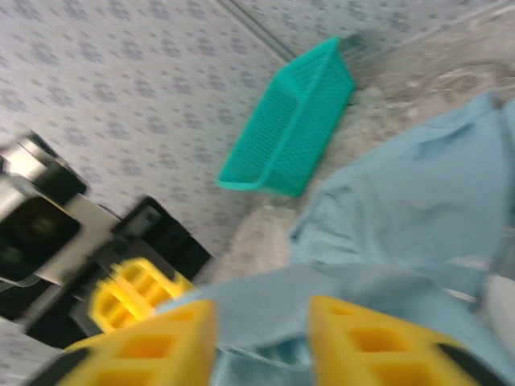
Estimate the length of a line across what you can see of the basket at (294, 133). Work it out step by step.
Physical size ≈ 33.1 cm
Edges: (257, 190), (337, 39)
Apparent size = sqrt((337 - 257)^2 + (190 - 39)^2) = 171 px
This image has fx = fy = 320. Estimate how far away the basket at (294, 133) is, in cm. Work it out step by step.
Distance = focal length * physical size / apparent size = 320 * 33.1 / 171 = 61.9 cm
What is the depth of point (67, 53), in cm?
65.7
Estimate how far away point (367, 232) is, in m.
0.408
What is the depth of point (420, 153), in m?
0.420
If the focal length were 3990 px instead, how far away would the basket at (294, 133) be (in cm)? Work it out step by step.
Distance = focal length * physical size / apparent size = 3990 * 33.1 / 171 = 772.3 cm
